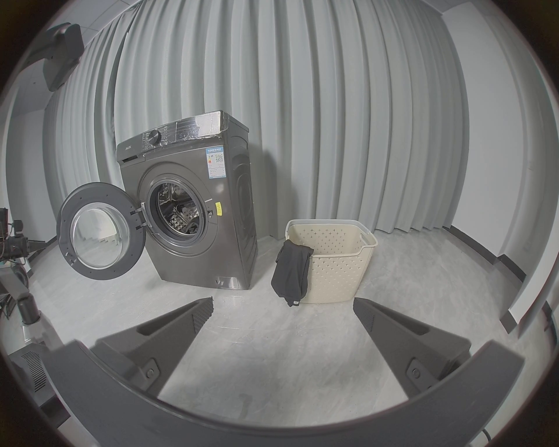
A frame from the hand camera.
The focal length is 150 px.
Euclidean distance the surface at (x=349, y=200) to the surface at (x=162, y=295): 1449 mm
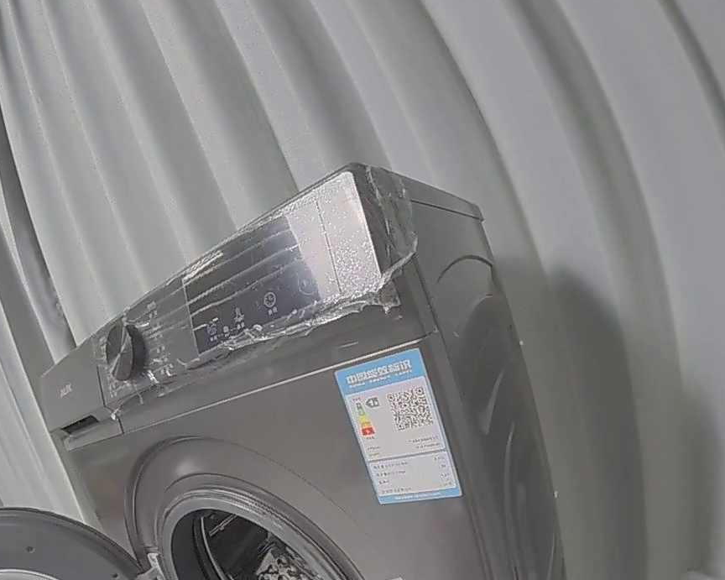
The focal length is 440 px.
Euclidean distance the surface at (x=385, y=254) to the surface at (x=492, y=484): 188 mm
